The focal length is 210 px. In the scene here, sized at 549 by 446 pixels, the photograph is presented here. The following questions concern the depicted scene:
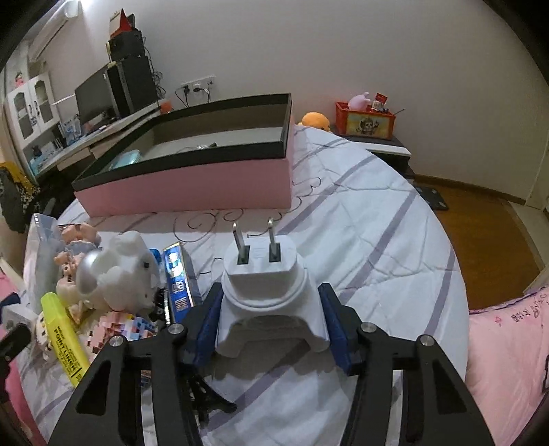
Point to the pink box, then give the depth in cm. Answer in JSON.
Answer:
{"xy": [206, 185], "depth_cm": 17.0}

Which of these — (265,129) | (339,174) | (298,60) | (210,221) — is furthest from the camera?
(298,60)

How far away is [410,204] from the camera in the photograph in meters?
0.16

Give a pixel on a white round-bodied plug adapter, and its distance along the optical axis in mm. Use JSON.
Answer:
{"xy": [271, 295], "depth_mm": 79}

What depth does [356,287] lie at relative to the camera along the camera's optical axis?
11.9cm

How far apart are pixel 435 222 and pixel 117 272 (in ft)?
0.80

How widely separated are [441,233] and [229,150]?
189 millimetres

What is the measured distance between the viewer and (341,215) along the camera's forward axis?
16.3 centimetres

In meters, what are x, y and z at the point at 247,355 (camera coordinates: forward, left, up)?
(0.099, 0.012, -0.064)

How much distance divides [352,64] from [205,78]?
0.90 m

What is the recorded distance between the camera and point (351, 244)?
0.465ft

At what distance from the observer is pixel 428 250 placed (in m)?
0.13

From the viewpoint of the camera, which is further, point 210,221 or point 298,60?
point 298,60

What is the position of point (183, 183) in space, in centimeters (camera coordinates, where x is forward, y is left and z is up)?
(16.9, 7.5, 4.5)

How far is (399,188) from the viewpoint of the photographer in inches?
7.18

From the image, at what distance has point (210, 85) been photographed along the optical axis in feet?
3.46

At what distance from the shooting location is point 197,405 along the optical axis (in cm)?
7.4

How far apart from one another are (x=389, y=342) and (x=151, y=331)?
0.12 m

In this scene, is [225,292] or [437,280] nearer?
[225,292]
